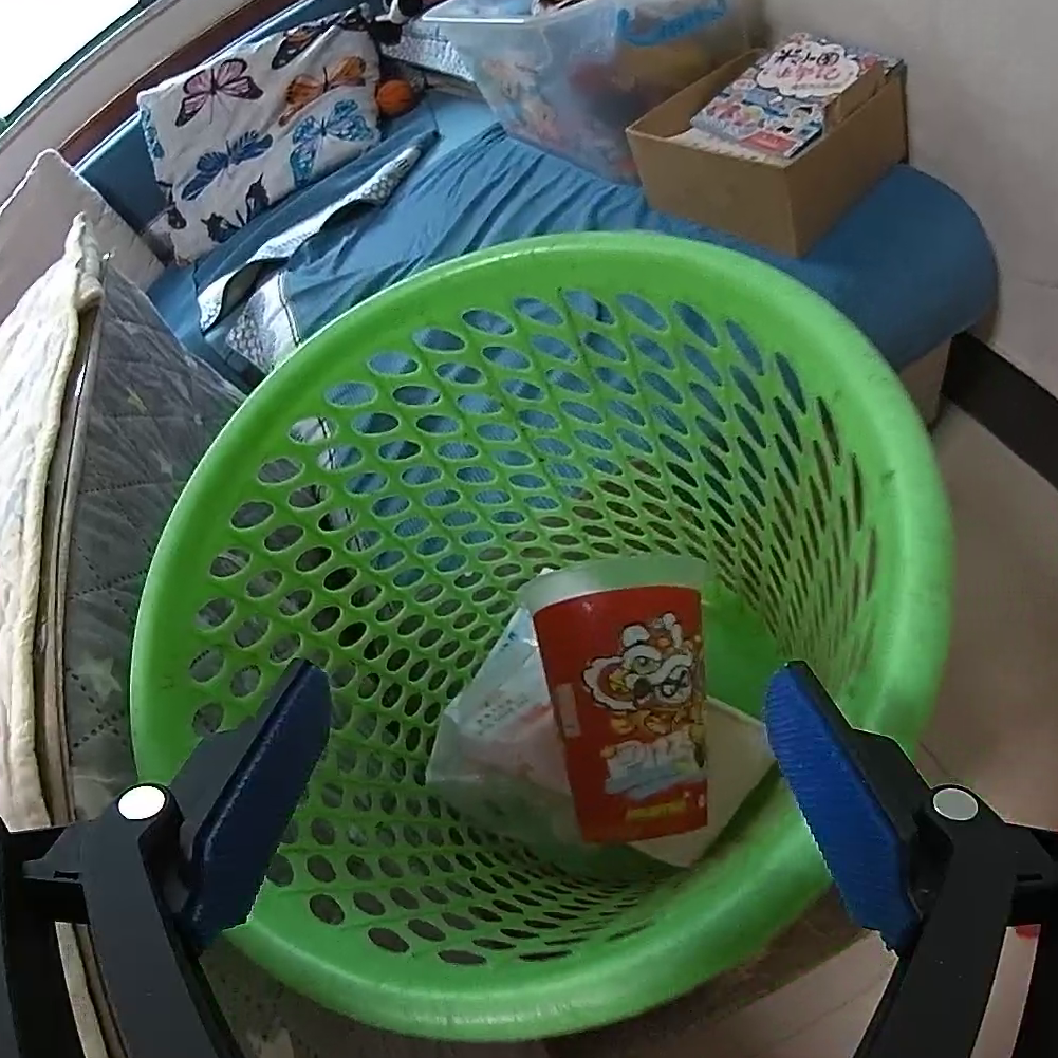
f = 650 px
[INFO] the red paper cup/the basket closer to camera: The basket.
[INFO] the red paper cup width: 64 mm.
[INFO] Euclidean distance the red paper cup near (628, 711) to the basket near (912, 490): 152 mm.
